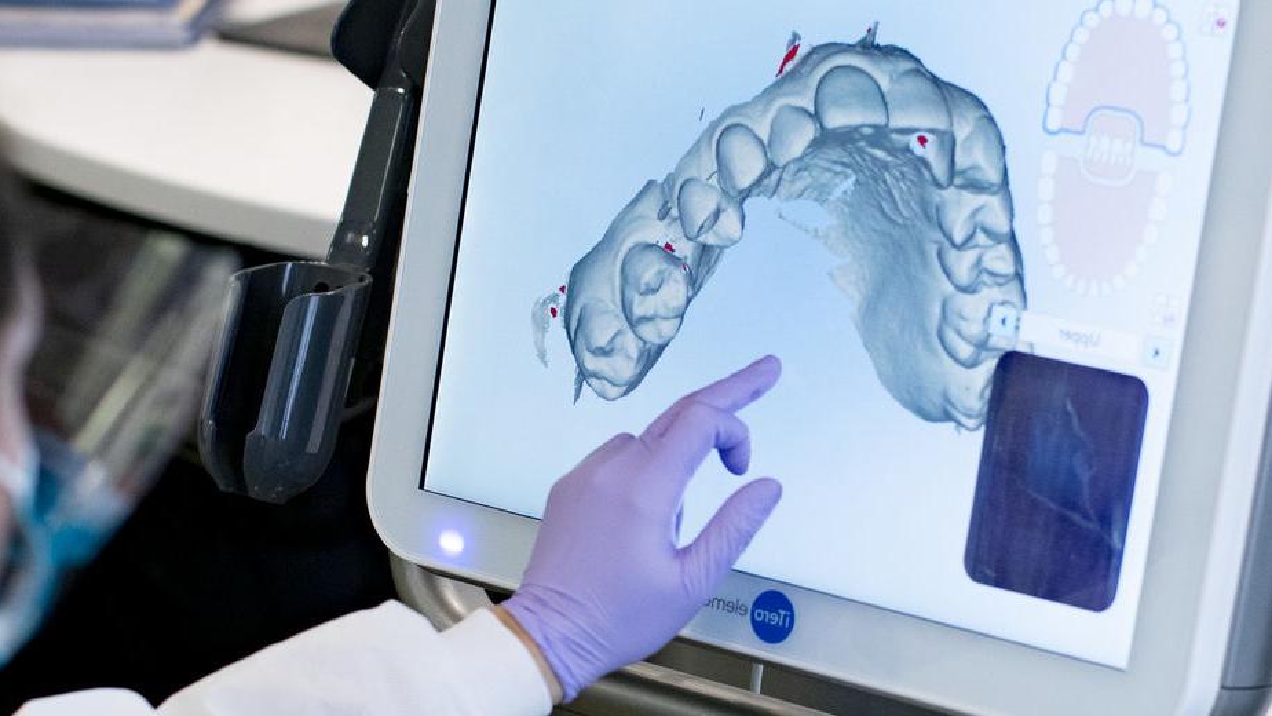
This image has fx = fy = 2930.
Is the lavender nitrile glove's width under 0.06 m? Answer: Nope
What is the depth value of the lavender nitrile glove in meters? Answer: 1.23
